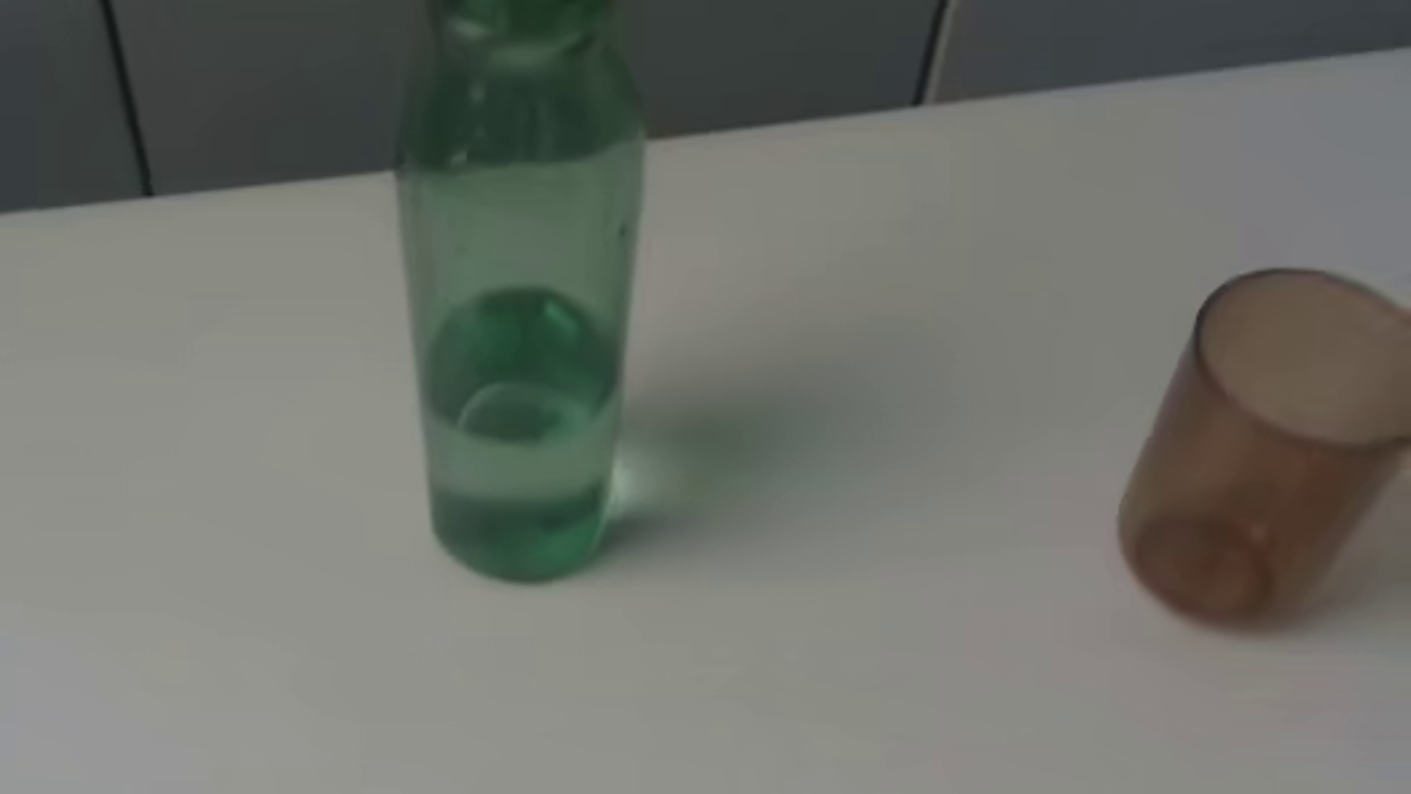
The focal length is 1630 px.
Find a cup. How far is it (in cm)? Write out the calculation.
Location: (1264, 446)
Edge pixels: (1205, 621), (1348, 280)
Apparent size = √((1348 - 1205)² + (621 - 280)²) = 370 px
Real size ≈ 11.0 cm
Depth = focal length · real size / apparent size = 1630 · 11.0 / 370 = 48.5 cm
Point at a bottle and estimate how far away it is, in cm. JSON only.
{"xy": [519, 299], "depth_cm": 43.2}
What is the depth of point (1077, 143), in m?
0.663
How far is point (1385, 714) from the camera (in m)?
0.504
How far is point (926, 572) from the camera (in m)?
0.530
